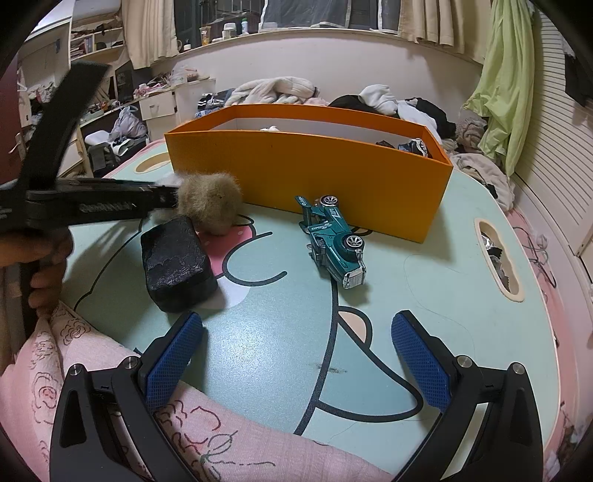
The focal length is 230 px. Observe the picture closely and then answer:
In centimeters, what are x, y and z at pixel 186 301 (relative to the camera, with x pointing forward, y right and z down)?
(11.3, -6.0, 2.9)

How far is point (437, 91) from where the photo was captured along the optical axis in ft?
2.798

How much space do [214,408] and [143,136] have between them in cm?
178.6

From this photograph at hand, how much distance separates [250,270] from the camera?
0.143 m

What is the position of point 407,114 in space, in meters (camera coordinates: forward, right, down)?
(0.820, 0.508, -0.610)

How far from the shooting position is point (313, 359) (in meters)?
0.102

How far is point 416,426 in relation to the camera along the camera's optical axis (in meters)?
0.071

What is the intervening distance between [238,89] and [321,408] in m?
1.374

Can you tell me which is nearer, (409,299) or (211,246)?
(409,299)

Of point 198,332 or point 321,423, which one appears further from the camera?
point 198,332

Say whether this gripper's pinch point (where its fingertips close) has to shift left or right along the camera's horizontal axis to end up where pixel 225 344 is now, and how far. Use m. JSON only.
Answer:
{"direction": "left", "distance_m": 0.037}

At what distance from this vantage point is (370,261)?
14.8 centimetres

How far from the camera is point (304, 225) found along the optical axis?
170 mm

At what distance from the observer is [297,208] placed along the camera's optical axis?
0.585ft

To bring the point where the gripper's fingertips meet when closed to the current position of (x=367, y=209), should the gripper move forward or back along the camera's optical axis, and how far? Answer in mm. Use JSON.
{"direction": "forward", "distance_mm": 27}

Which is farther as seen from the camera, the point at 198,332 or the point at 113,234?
the point at 113,234

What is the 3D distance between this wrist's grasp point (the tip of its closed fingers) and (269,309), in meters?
0.017

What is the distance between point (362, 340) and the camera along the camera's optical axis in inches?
4.26

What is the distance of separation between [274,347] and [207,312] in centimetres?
4.4

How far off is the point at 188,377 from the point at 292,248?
0.343 ft

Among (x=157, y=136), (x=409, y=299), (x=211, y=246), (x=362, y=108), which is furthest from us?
(x=157, y=136)

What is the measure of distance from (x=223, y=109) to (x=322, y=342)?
27.3 centimetres

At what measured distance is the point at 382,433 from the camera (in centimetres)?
7.2

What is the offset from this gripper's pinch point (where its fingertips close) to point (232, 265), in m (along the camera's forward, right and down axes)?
(0.016, -0.043, -0.025)

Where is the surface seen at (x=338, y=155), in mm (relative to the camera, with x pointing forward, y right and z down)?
(134, 27, -58)

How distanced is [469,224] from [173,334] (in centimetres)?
25.2

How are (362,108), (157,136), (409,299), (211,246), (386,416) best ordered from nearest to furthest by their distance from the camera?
1. (386,416)
2. (409,299)
3. (211,246)
4. (362,108)
5. (157,136)
